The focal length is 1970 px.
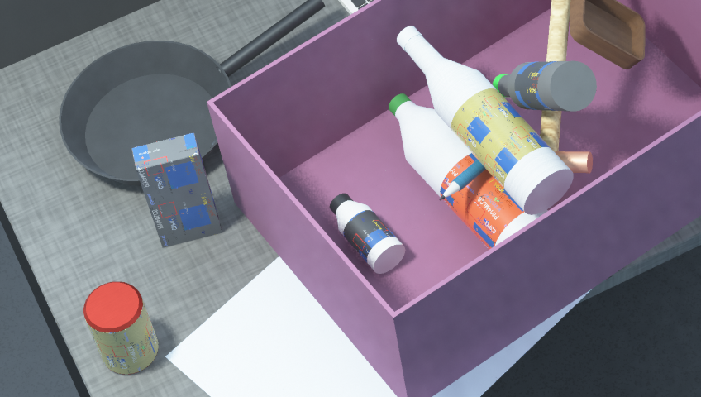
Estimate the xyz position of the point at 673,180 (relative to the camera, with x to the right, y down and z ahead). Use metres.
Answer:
(0.396, -0.022, 2.412)

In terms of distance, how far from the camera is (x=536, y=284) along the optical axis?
7.804 feet

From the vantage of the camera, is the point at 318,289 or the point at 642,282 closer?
the point at 318,289

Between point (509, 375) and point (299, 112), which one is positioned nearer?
point (299, 112)

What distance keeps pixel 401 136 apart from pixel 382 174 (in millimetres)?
68

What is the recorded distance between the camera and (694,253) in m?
3.56

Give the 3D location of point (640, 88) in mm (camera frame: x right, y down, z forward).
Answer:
(390, -148, 2646)

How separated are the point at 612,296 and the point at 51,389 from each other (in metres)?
1.02

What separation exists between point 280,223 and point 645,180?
1.485 feet

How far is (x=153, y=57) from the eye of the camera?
2.74m

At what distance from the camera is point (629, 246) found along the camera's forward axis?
2.46m

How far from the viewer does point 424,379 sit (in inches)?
93.36

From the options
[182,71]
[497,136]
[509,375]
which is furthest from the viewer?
[509,375]

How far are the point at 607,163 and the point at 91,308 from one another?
2.296ft

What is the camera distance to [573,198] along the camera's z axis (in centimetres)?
229.3

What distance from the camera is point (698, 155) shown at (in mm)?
2407

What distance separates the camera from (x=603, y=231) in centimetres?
239.0
